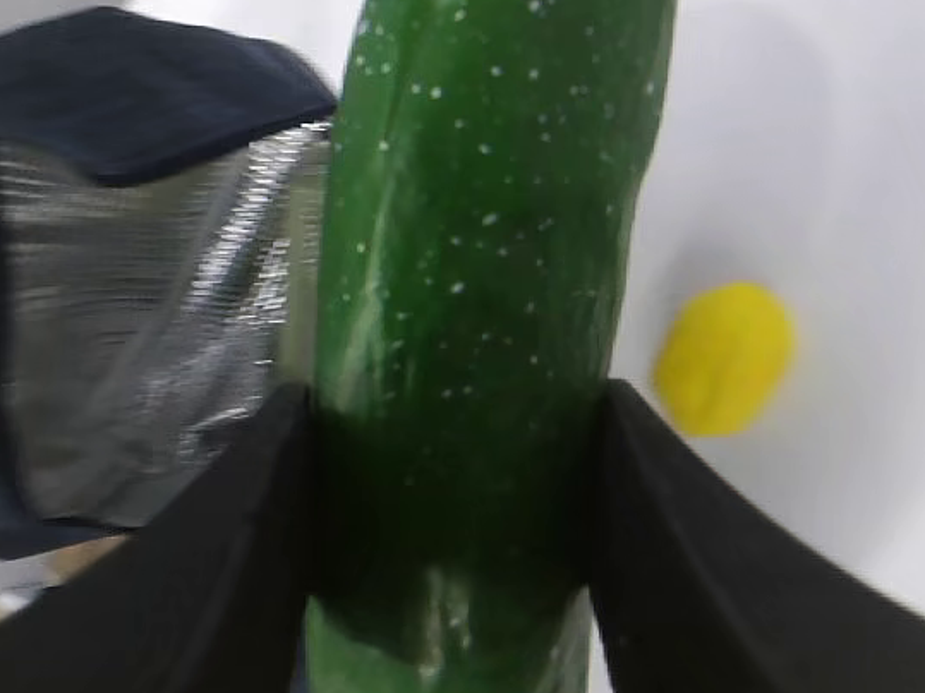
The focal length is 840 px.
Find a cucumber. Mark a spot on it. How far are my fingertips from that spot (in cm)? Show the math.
Where the fingertips would meet: at (450, 438), depth ≈ 12.1 cm
Cucumber: at (495, 131), depth ≈ 9.4 cm
Forward = object depth − fingertip depth = 9.4 − 12.1 = -2.7 cm
Right of the fingertips ≈ 0.5 cm
Down from the fingertips ≈ -4.0 cm
Total distance = √(forward² + right² + down²) = √((-2.7)² + 0.5² + (-4.0)²) = 4.9 cm
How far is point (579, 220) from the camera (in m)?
0.10
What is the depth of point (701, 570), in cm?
7.3
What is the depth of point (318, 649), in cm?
10.9
